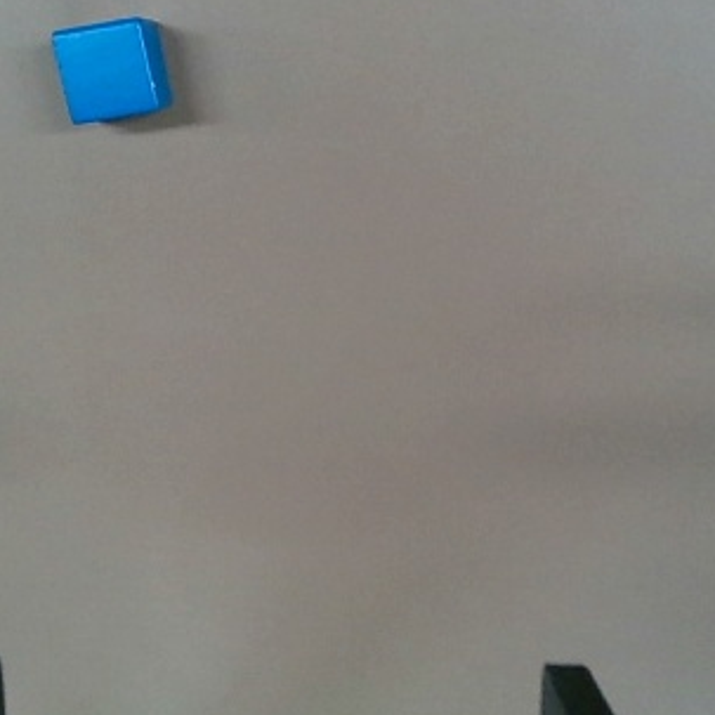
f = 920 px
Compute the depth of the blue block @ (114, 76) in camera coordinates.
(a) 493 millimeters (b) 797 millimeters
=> (a)
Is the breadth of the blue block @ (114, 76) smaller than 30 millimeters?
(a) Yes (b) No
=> (b)
